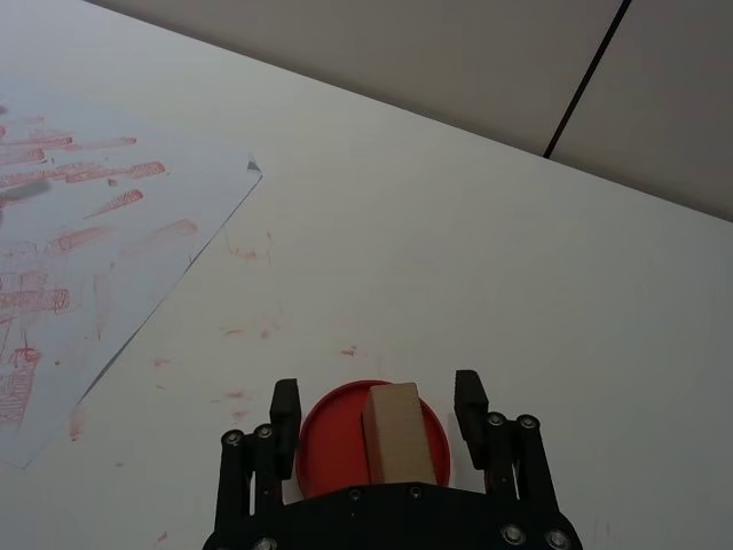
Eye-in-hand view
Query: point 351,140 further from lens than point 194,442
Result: yes
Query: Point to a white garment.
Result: no white garment in view
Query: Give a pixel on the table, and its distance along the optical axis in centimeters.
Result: 549,262, 29 centimeters
